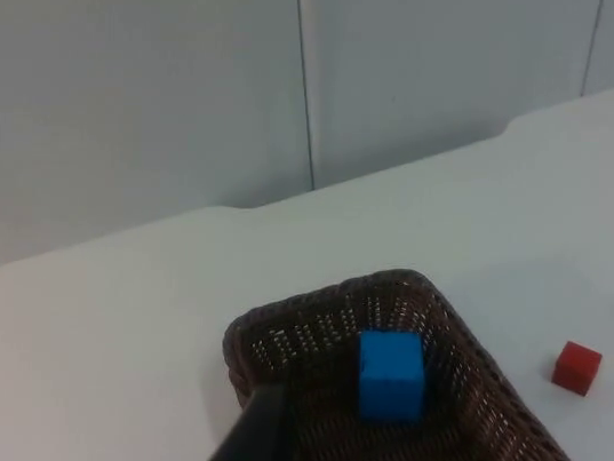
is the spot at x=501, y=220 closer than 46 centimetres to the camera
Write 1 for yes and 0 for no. 0
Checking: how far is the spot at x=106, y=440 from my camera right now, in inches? 23.0 inches
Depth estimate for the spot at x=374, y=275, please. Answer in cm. 62.8 centimetres
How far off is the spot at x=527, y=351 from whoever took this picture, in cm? 63.5 centimetres
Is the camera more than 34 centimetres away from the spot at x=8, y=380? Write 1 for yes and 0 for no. 1
